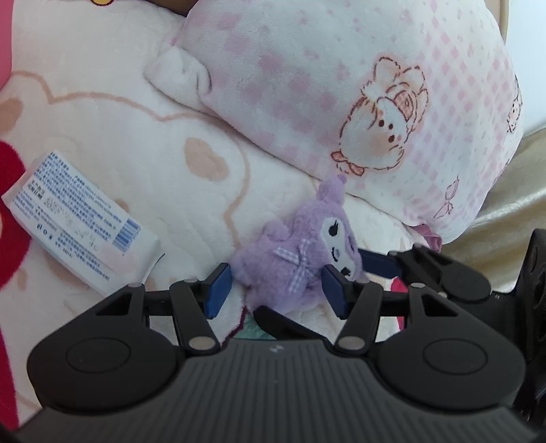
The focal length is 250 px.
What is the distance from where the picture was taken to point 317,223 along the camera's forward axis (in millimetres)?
170

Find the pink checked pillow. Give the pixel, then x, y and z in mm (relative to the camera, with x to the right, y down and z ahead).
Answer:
(341, 85), at (52, -99, 180)

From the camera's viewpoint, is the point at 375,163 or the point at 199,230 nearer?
the point at 199,230

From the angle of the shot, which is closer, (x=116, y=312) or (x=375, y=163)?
(x=116, y=312)

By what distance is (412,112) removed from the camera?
0.733ft

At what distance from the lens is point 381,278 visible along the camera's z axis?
0.852ft

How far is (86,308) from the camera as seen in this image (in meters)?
0.095

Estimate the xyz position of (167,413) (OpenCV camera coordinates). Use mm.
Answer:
(-22, 41, 36)

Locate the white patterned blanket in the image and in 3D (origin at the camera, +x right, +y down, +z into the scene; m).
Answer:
(102, 136), at (-0.104, -0.045, 0.123)

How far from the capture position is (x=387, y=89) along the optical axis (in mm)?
199

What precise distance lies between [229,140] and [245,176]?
3.0cm

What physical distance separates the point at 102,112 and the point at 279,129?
130 millimetres

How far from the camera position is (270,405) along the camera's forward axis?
0.134 feet

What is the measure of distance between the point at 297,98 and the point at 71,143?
0.517 ft

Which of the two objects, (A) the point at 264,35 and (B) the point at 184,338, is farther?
(A) the point at 264,35

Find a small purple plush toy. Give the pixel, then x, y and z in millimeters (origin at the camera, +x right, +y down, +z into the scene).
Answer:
(293,258), at (11, 29, 153)

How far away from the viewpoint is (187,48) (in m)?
0.154

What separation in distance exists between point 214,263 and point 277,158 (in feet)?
0.344

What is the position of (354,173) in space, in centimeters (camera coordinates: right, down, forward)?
(8.1, -3.8, 25.1)

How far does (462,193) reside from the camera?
0.347m
